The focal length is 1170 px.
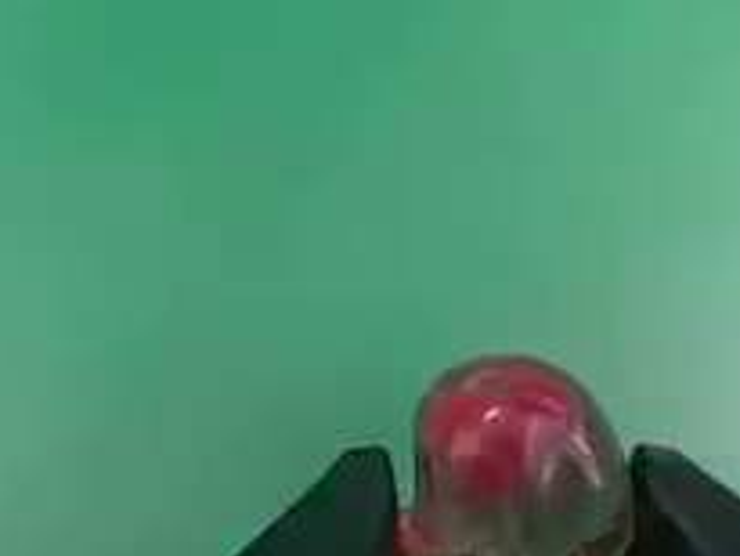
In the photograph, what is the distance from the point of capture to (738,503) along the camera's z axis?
0.092 meters

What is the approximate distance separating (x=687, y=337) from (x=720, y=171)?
0.031m

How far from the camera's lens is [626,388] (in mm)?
209

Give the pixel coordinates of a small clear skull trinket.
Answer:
[503, 467]

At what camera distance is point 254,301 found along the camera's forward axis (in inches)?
6.78

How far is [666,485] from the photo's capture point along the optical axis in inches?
3.73

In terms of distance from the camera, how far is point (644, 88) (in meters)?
0.191

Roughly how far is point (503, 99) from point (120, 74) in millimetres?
59

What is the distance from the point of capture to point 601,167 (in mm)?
192

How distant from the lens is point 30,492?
6.55 inches

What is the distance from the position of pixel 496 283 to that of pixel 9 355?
0.076m

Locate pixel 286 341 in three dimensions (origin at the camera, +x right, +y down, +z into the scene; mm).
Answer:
(-12, 10, 177)

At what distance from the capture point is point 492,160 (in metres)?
0.182

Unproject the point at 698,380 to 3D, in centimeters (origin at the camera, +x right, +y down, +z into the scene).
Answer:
(6.2, 1.9, 21.7)

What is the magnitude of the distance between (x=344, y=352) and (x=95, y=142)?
5.1cm

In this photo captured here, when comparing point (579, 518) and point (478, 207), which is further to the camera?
point (478, 207)
